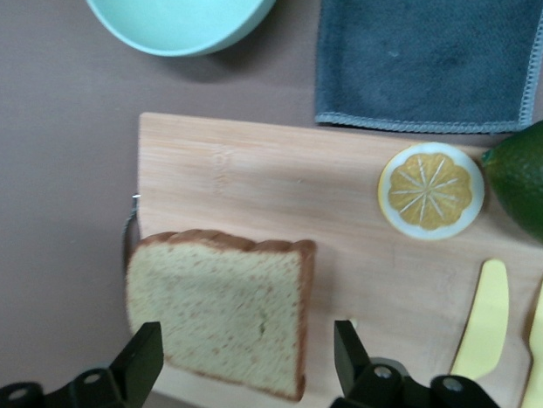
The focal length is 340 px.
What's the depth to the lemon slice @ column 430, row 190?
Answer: 20.0 cm.
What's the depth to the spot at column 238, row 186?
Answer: 23.8 cm.
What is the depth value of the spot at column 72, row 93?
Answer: 27.6 cm.
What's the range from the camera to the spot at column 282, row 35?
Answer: 22.1 cm.
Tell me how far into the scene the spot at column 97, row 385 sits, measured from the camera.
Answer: 10.2 cm.
